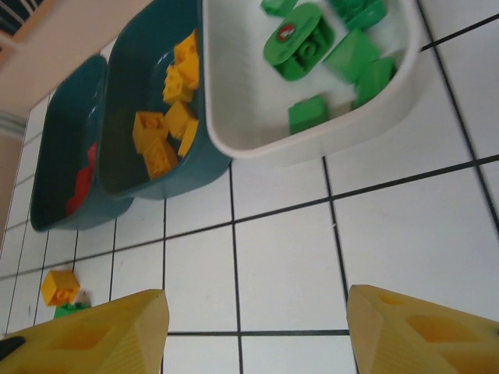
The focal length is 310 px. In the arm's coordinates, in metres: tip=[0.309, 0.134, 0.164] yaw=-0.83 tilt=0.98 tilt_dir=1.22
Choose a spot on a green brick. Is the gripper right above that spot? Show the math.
Green brick: pixel (309, 113)
Going straight down, the gripper lands at: (382, 304)
Offset right in the picture ≈ -0.028 m
Offset up in the picture ≈ 0.152 m
Picture right, in the arm's axes = (cos(yaw), sin(yaw)) = (cos(-0.83), sin(-0.83)) = (0.675, -0.738)
Picture up, in the arm's axes = (-sin(yaw), cos(yaw)) = (0.738, 0.675)
Move = offset right * picture right + offset up * picture up = -0.028 * (0.675, -0.738) + 0.152 * (0.738, 0.675) = (0.093, 0.123) m
Goal = tip + move = (0.309, 0.134) + (0.093, 0.123) = (0.402, 0.257) m
Length of the move = sqrt(0.093^2 + 0.123^2) = 0.154 m
Lined up (within 0.02 m)? 0.154 >= 0.02, so no
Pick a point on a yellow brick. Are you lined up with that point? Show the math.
Yellow brick: pixel (179, 113)
Going straight down, the gripper lands at: (382, 304)
Offset right in the picture ≈ -0.185 m
Offset up in the picture ≈ 0.214 m
Picture right, in the arm's axes = (cos(yaw), sin(yaw)) = (cos(-0.83), sin(-0.83)) = (0.675, -0.738)
Picture up, in the arm's axes = (-sin(yaw), cos(yaw)) = (0.738, 0.675)
Move = offset right * picture right + offset up * picture up = -0.185 * (0.675, -0.738) + 0.214 * (0.738, 0.675) = (0.033, 0.281) m
Goal = tip + move = (0.309, 0.134) + (0.033, 0.281) = (0.342, 0.415) m
Length of the move = sqrt(0.033^2 + 0.281^2) = 0.283 m
Lined up (within 0.02 m)? 0.283 >= 0.02, so no
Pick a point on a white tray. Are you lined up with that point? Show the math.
White tray: pixel (250, 99)
Going straight down, the gripper lands at: (382, 304)
Offset right in the picture ≈ -0.092 m
Offset up in the picture ≈ 0.198 m
Picture right, in the arm's axes = (cos(yaw), sin(yaw)) = (cos(-0.83), sin(-0.83)) = (0.675, -0.738)
Picture up, in the arm's axes = (-sin(yaw), cos(yaw)) = (0.738, 0.675)
Move = offset right * picture right + offset up * picture up = -0.092 * (0.675, -0.738) + 0.198 * (0.738, 0.675) = (0.084, 0.202) m
Goal = tip + move = (0.309, 0.134) + (0.084, 0.202) = (0.393, 0.336) m
Length of the move = sqrt(0.084^2 + 0.202^2) = 0.219 m
Lined up (within 0.02 m)? 0.219 >= 0.02, so no
